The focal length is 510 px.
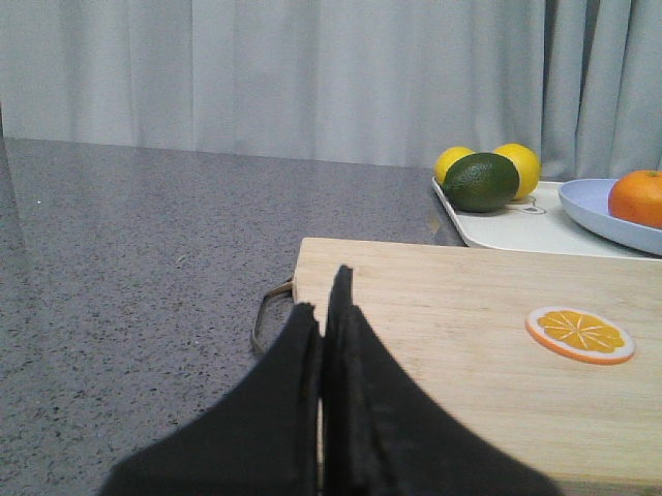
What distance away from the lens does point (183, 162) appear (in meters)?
0.713

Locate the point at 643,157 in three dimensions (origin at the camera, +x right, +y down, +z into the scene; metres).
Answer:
(0.473, -0.102, 0.775)

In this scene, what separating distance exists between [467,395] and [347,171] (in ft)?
1.705

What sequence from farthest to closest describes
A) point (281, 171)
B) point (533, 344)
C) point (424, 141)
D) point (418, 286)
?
point (424, 141) > point (281, 171) > point (418, 286) > point (533, 344)

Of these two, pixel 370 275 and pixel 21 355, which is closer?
pixel 21 355

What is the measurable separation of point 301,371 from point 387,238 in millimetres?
393

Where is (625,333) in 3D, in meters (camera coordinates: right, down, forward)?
(0.171, 0.063, 0.298)

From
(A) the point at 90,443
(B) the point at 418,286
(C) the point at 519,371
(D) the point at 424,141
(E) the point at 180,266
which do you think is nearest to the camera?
(A) the point at 90,443

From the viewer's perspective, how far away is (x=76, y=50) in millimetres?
720

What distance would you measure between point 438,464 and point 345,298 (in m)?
0.063

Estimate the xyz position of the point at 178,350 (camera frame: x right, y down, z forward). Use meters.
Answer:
(-0.085, 0.070, 0.284)

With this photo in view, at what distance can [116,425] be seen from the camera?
0.227m

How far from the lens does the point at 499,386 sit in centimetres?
24.8

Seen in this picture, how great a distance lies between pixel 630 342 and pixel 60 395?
301 millimetres

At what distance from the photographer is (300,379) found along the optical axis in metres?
0.084

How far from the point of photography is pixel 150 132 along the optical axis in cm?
76.3

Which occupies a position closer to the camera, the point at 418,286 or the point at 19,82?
the point at 418,286

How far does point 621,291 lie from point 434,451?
0.351 meters

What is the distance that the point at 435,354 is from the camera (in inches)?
10.63

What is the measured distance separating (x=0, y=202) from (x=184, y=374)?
0.367 m

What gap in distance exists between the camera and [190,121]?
75.6cm

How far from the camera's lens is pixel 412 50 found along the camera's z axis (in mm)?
723

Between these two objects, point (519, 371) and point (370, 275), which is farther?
point (370, 275)
